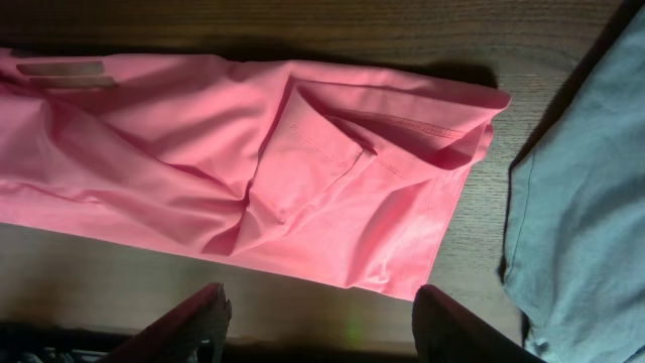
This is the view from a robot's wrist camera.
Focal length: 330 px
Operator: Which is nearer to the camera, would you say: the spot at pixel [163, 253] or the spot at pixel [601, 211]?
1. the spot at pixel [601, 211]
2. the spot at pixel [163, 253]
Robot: 1
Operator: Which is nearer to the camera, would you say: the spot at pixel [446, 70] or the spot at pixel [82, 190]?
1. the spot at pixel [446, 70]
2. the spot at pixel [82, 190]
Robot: 1
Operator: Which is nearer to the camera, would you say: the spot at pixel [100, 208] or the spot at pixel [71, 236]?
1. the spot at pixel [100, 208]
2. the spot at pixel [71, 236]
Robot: 1
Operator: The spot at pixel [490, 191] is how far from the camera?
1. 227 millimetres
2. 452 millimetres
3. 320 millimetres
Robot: 1
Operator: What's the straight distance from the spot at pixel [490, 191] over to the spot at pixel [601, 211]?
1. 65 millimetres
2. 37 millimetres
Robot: 1
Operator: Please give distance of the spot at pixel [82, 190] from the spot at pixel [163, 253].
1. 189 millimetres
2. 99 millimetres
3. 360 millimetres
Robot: 2
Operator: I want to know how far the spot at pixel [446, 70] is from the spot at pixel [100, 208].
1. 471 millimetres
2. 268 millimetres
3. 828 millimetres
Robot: 2
